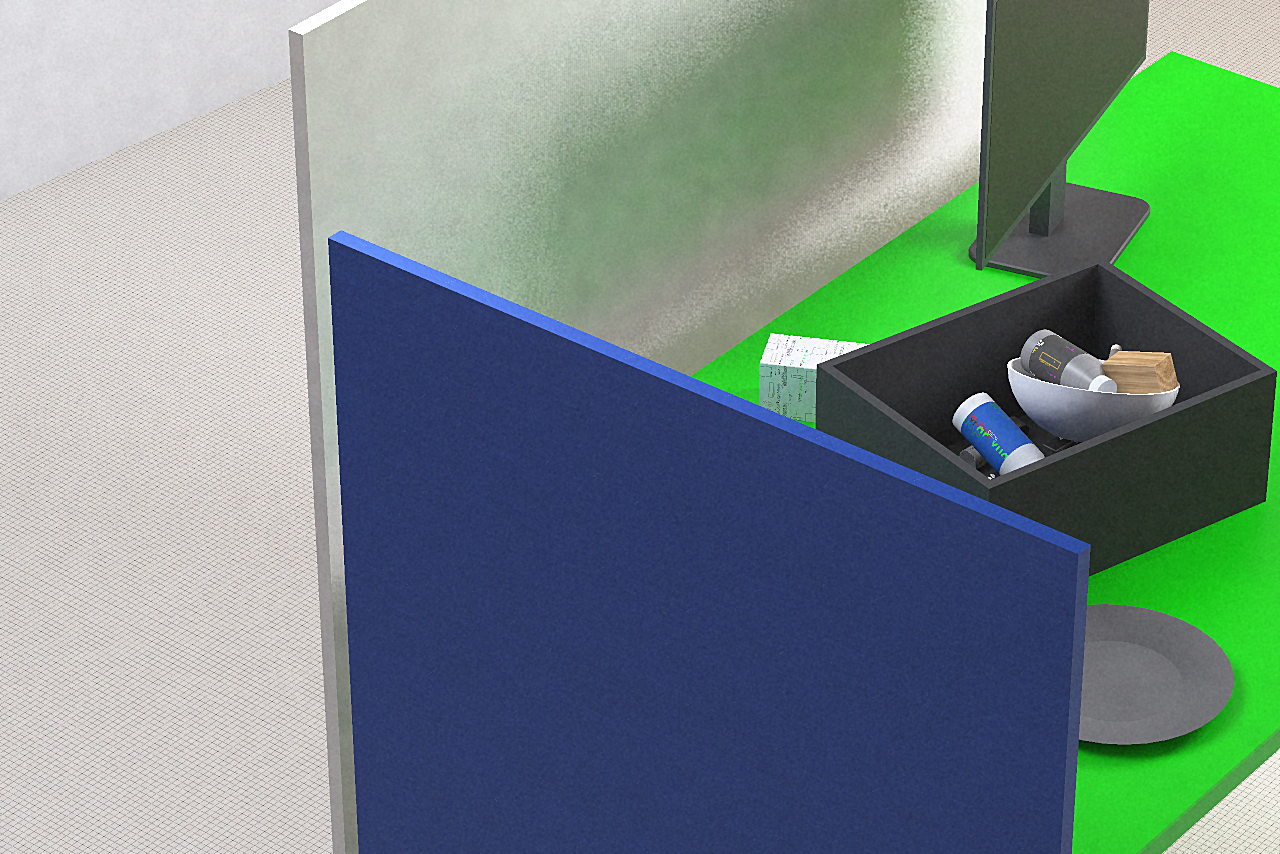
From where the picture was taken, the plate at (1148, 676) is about 15.1 feet away.
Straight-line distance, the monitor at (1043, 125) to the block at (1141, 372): 1.6 feet.
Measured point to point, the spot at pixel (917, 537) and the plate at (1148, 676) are 1.9 feet apart.
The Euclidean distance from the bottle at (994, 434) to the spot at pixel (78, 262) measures 9.0 feet.
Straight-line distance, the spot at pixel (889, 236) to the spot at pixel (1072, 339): 2.1 feet.
